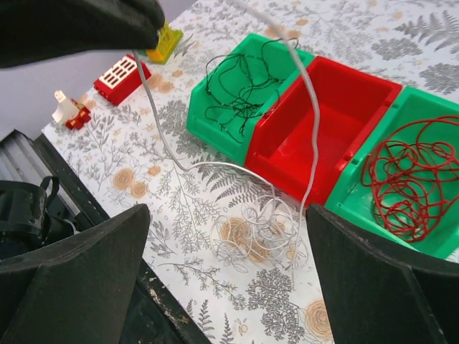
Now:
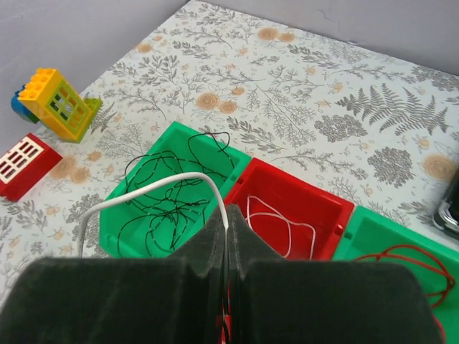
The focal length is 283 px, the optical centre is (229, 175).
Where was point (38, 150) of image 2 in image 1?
[135, 65]
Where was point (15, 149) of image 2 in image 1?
[117, 65]
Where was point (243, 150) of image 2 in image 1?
hidden
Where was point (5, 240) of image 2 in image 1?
[110, 131]
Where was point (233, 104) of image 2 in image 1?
[297, 33]
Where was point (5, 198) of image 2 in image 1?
[109, 102]
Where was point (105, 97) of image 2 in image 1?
[185, 30]
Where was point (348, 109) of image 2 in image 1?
[406, 33]
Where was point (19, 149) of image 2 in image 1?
[120, 65]
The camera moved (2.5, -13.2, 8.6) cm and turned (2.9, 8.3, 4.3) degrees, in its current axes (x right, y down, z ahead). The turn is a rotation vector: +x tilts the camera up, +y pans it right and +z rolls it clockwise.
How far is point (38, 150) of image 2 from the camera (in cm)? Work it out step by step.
Same point in image 1: (135, 65)
Lens distortion: small
With the camera's turn undone = (135, 65) rotated by (-2.9, -8.3, -4.3) degrees = (81, 84)
Parallax in y = 84 - 150 = -66 px
Pixels from centre = 84 - 175 = -91 px
Depth = (focal length * move down - pixels from centre * move ahead) / parallax = (283 * (-13.2) - (-91) * 8.6) / (-66) = (-3735.6 - (-782.6)) / (-66) = -2953 / (-66) = 44.7 cm
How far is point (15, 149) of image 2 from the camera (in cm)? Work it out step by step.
Same point in image 1: (117, 65)
Lens distortion: small
With the camera's turn undone = (117, 65) rotated by (-2.9, -8.3, -4.3) degrees = (61, 84)
Parallax in y = 84 - 149 = -65 px
Pixels from centre = 84 - 175 = -91 px
Depth = (focal length * move down - pixels from centre * move ahead) / parallax = (283 * (-13.2) - (-91) * 8.6) / (-65) = (-3735.6 - (-782.6)) / (-65) = -2953 / (-65) = 45.4 cm
